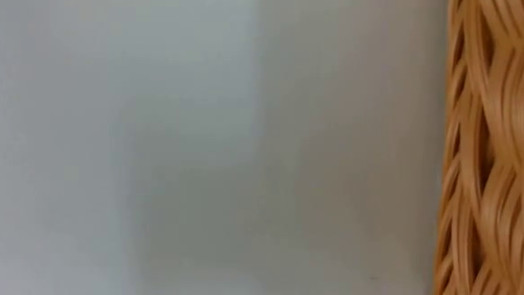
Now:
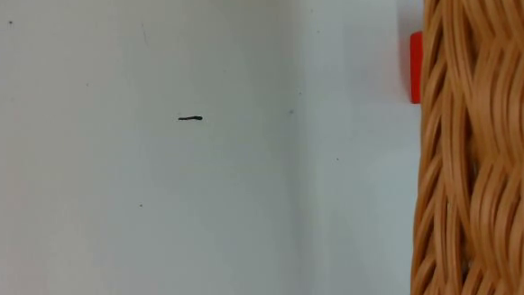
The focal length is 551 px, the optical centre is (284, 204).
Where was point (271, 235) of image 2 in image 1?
out of view
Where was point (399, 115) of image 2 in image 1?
out of view
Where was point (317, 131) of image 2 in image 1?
out of view
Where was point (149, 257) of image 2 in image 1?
out of view
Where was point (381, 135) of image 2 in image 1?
out of view
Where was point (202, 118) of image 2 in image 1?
out of view
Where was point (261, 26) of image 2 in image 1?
out of view
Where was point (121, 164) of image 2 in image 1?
out of view
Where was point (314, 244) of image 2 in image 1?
out of view
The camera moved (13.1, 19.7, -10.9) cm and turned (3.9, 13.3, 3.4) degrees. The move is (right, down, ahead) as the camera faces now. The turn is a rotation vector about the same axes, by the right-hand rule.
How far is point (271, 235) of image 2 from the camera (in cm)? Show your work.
Same point in image 1: out of view, so can't triangulate
Depth by eye: about 34.6 cm
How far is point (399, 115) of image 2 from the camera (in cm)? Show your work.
Same point in image 1: out of view, so can't triangulate
Depth by eye: about 39.4 cm
